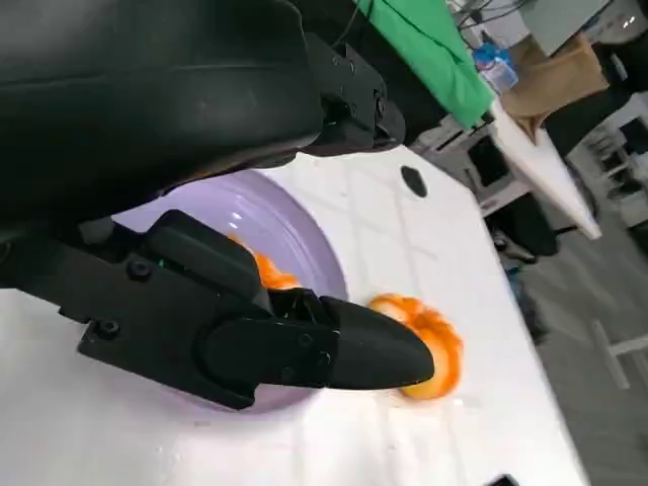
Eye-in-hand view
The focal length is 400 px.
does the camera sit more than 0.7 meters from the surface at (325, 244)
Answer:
no
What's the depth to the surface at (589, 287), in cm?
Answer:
333.0 centimeters
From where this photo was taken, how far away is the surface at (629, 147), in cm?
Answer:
451.3 centimeters
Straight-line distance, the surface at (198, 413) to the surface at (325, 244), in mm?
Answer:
169 millimeters
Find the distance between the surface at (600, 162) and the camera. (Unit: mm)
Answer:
4787 millimeters
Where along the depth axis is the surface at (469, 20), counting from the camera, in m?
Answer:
1.254 meters
